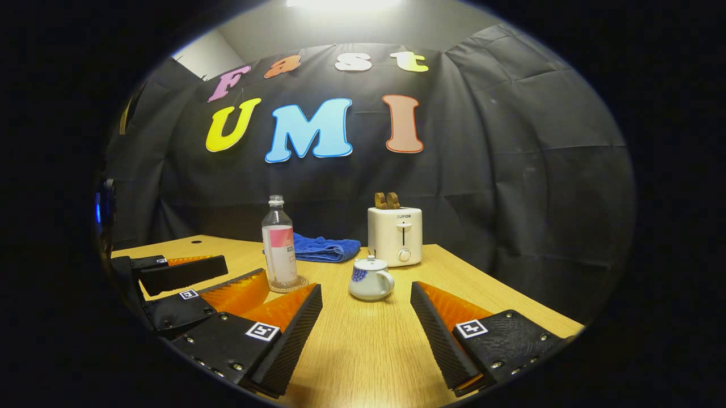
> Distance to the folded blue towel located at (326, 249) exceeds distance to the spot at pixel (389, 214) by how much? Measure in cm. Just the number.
7.7
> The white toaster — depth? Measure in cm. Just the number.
41.7
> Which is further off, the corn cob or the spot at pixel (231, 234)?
Not visible
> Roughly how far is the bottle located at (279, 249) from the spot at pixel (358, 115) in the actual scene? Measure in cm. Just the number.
62.1
